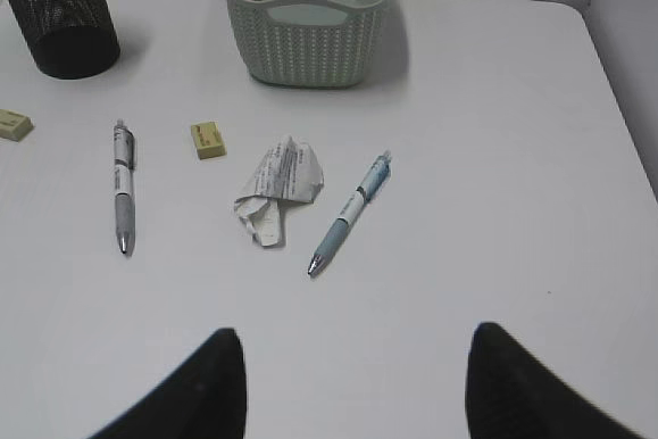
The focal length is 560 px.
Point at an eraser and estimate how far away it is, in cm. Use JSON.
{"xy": [208, 139], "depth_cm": 47.1}
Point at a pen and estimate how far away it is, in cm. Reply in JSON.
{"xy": [380, 171], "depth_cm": 46.7}
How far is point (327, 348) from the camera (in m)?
0.37
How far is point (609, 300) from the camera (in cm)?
41.5
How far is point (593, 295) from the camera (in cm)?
41.6
